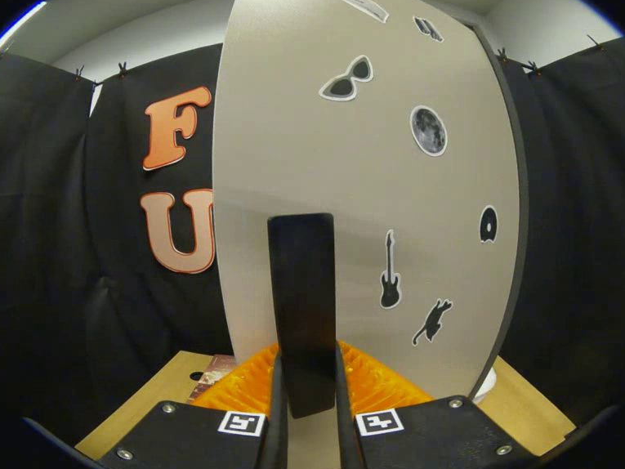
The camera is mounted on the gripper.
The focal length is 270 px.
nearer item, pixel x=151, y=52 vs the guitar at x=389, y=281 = the guitar at x=389, y=281
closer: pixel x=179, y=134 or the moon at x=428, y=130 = the moon at x=428, y=130
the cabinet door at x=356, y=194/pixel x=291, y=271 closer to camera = pixel x=291, y=271
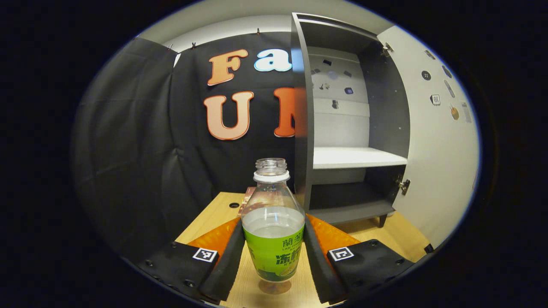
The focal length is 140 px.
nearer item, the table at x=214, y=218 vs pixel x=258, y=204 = pixel x=258, y=204
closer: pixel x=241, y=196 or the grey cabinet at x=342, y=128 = the grey cabinet at x=342, y=128
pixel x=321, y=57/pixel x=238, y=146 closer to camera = pixel x=321, y=57
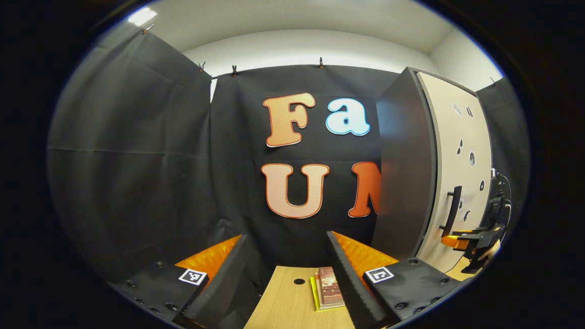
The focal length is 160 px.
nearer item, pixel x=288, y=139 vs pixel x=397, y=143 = pixel x=397, y=143
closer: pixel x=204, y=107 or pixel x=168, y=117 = pixel x=168, y=117
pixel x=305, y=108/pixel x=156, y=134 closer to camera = pixel x=156, y=134
